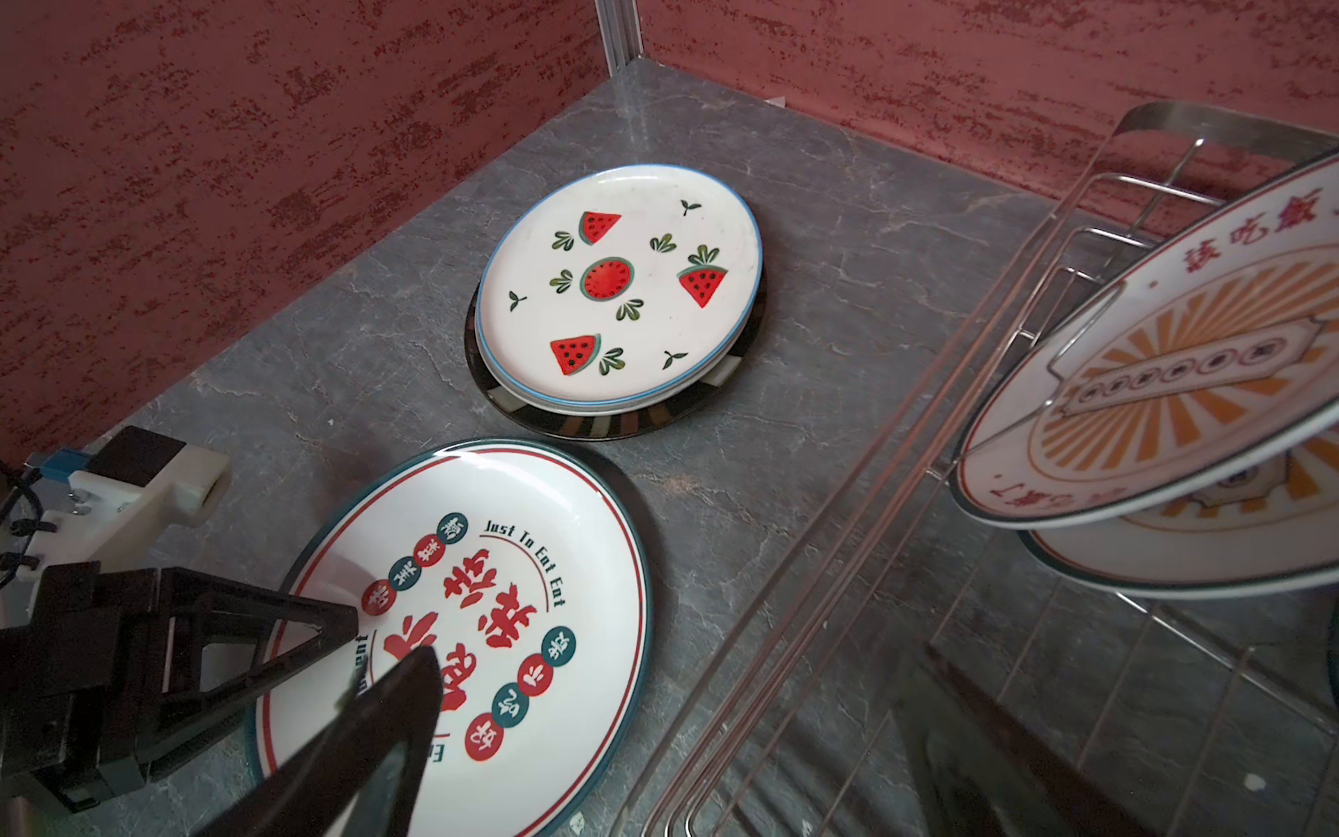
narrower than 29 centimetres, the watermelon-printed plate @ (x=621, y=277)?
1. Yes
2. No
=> 1. Yes
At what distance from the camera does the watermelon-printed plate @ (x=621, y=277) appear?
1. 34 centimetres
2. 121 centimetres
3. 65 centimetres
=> 1. 34 centimetres
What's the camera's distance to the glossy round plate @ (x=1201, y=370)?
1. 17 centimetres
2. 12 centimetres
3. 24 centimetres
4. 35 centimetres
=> 1. 17 centimetres
